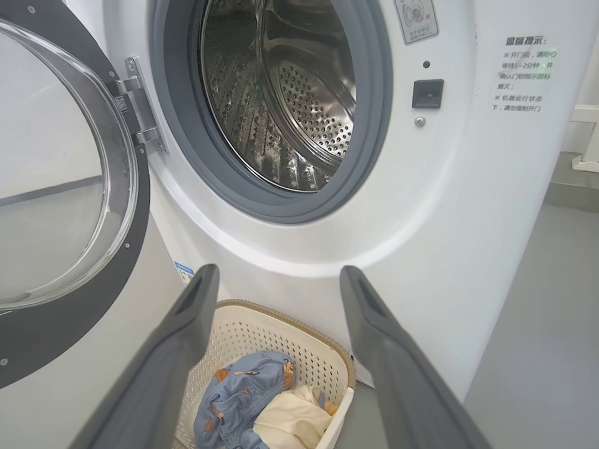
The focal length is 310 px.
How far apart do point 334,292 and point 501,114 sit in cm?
27.6

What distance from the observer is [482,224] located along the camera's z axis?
0.283 meters

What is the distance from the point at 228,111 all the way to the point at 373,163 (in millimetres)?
450

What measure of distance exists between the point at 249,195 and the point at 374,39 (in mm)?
269

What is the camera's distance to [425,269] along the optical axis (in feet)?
1.102

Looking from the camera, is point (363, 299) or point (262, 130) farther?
point (262, 130)

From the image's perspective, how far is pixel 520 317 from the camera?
63.5 cm

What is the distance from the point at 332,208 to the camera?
38.5 centimetres

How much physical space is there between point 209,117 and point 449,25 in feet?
1.261

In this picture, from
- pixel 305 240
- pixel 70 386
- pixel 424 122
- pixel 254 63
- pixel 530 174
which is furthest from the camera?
pixel 254 63

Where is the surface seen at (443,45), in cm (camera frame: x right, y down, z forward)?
(10.9, -13.6, 25.2)

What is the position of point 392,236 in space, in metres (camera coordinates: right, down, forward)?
(0.101, 0.013, 0.347)

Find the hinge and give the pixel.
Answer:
[140,105]

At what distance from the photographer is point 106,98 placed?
1.359ft

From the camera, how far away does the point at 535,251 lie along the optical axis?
79.7 centimetres

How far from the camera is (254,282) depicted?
1.730ft

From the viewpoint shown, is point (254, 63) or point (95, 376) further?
point (254, 63)

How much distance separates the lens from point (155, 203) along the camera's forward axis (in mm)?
579
